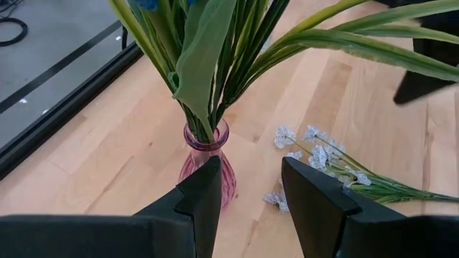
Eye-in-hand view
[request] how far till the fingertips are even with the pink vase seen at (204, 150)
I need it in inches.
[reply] 2.4 in.
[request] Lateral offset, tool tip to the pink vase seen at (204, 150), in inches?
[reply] Left 1.2 in.
